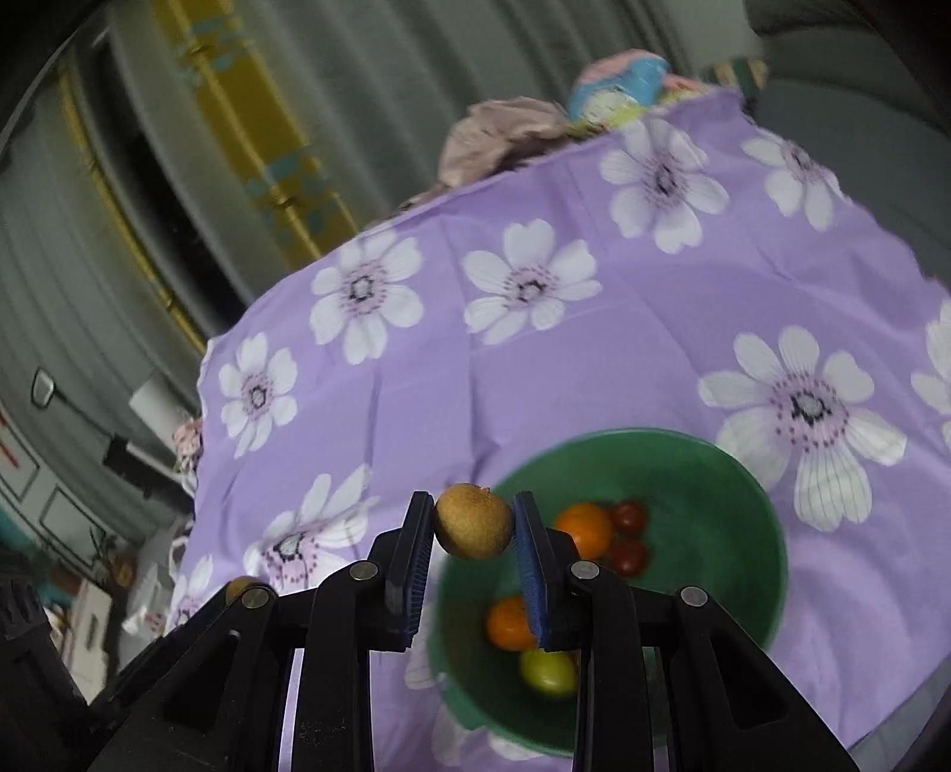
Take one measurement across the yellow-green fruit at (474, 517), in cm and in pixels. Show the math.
Physical span ≈ 2.3 cm
Edge pixels: (471, 558), (477, 486)
Span in pixels = √((477 - 471)² + (558 - 486)²) = 72 px
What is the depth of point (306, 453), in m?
0.52
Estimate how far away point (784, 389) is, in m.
0.26
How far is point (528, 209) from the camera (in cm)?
51.5
